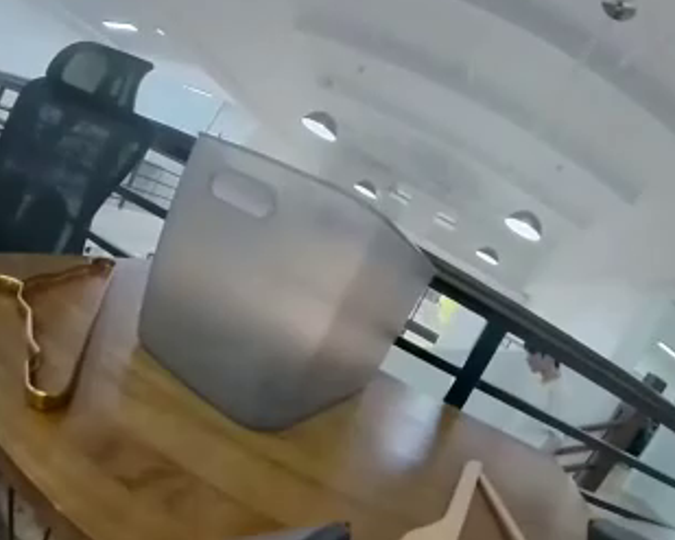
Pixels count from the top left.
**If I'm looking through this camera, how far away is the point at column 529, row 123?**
390.3 cm

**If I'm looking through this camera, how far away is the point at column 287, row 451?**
30.4 cm

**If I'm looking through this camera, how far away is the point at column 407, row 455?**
36.9 cm

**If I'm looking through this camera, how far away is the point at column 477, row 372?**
76.1 cm

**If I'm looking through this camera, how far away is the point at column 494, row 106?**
398.5 cm

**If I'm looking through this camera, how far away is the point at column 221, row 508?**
20.9 cm

